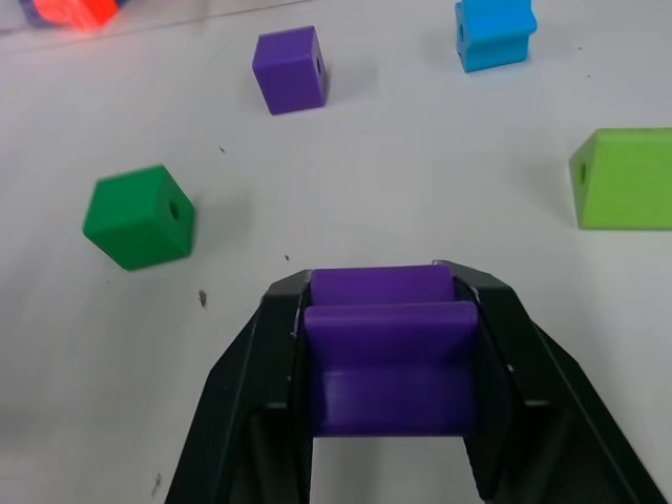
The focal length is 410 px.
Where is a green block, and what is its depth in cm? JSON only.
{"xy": [139, 221], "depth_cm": 15.1}
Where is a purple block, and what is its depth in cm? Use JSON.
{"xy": [288, 65], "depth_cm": 19.1}
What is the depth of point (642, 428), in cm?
10.5
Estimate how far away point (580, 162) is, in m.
0.14
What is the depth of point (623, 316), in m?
0.12
